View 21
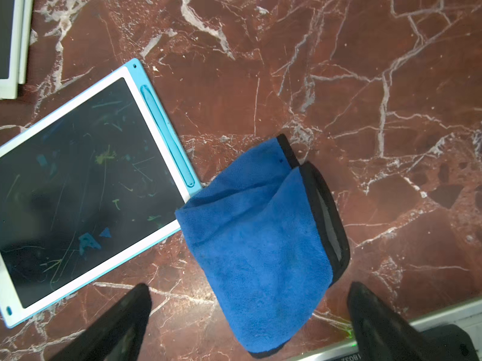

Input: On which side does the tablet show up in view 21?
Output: Left.
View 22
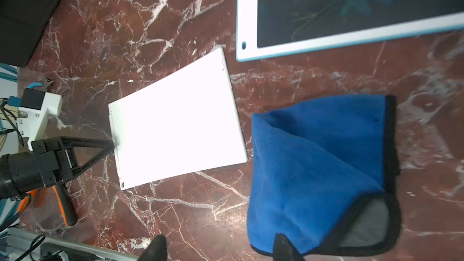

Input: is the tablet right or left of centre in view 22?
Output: Right.
